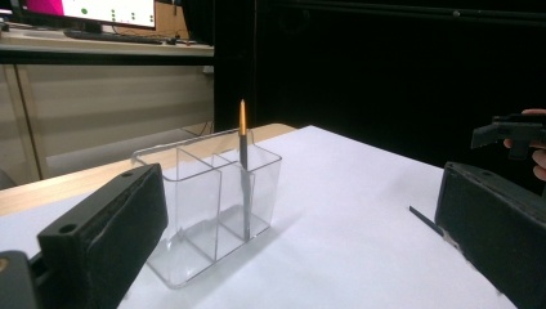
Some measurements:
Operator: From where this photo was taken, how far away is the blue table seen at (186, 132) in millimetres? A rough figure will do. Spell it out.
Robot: Not in this picture
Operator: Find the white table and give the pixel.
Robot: (359, 213)
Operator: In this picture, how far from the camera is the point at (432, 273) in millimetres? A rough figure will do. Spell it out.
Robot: Two hundred eighty-one millimetres
